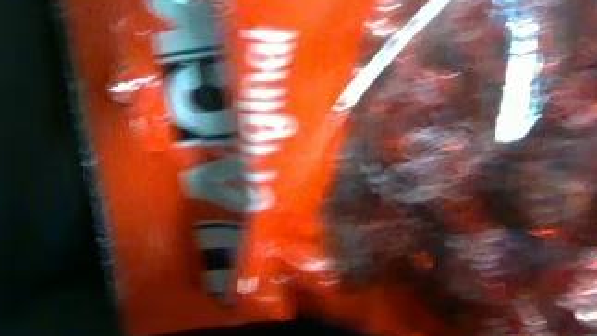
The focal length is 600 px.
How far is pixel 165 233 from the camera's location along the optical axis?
138mm

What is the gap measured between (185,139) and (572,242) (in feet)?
0.26

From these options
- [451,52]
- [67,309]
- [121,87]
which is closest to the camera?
[451,52]

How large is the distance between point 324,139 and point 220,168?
30mm

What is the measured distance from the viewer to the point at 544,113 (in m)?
0.10

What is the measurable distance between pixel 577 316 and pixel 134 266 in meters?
0.09

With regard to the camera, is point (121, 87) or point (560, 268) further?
point (121, 87)

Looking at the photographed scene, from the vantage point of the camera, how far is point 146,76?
128mm

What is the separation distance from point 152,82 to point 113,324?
0.06 metres

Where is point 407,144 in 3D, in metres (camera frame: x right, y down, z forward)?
(0.019, -0.004, 0.108)

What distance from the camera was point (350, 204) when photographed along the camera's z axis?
113mm

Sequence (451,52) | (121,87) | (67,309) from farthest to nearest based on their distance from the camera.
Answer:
(67,309) → (121,87) → (451,52)

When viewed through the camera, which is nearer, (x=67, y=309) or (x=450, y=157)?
(x=450, y=157)

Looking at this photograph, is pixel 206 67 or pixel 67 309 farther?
pixel 67 309

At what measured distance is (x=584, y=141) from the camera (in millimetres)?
101

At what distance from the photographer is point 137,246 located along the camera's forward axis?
0.456 ft

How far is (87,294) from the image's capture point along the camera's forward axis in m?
0.16

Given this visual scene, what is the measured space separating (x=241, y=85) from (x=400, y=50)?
0.03 m

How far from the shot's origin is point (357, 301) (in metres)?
0.12

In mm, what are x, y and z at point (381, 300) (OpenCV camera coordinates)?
(16, 26, 120)

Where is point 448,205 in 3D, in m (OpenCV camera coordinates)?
(0.026, 0.007, 0.108)

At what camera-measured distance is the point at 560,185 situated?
0.10 m

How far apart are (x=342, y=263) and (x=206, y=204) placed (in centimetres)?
3.5
